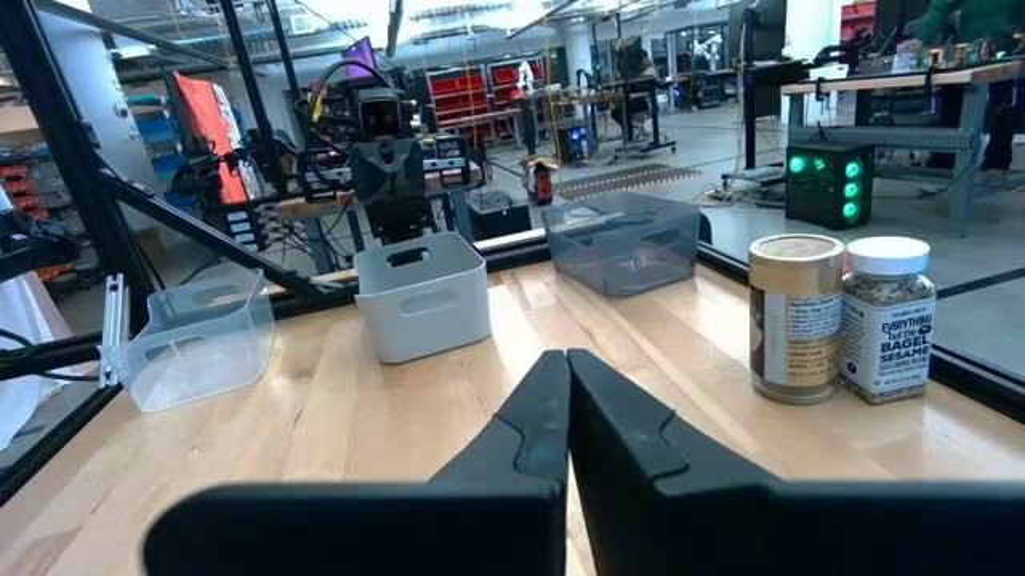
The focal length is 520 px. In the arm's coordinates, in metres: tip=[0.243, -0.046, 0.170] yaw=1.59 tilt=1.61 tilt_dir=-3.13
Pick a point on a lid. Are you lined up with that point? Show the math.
Lid: at (888, 255)
Spot straight below the gripper: below the image
Offset right in the image: about 0.218 m
Offset up in the image: about 0.216 m
Image right, in the arm's axes = (cos(yaw), sin(yaw)) = (cos(1.59), sin(1.59)) = (-0.019, 1.000)
Image up, in the arm's axes = (-sin(yaw), cos(yaw)) = (-1.000, -0.019)
Move = offset right * image right + offset up * image up = 0.218 * (-0.019, 1.000) + 0.216 * (-1.000, -0.019) = (-0.220, 0.214) m
New position = tip + move = (0.243, -0.046) + (-0.220, 0.214) = (0.023, 0.168) m
Length of the move = sqrt((-0.220)^2 + 0.214^2) = 0.307 m
Lined up (within 0.02 m)? 0.307 >= 0.02, so no
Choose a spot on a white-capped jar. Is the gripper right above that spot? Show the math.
White-capped jar: at (888, 288)
Spot straight below the gripper: below the image
Offset right in the image: about 0.221 m
Offset up in the image: about 0.217 m
Image right, in the arm's axes = (cos(yaw), sin(yaw)) = (cos(1.59), sin(1.59)) = (-0.019, 1.000)
Image up, in the arm's axes = (-sin(yaw), cos(yaw)) = (-1.000, -0.019)
Move = offset right * image right + offset up * image up = 0.221 * (-0.019, 1.000) + 0.217 * (-1.000, -0.019) = (-0.221, 0.217) m
New position = tip + move = (0.243, -0.046) + (-0.221, 0.217) = (0.022, 0.171) m
Length of the move = sqrt((-0.221)^2 + 0.217^2) = 0.310 m
Lined up (within 0.02 m)? 0.310 >= 0.02, so no
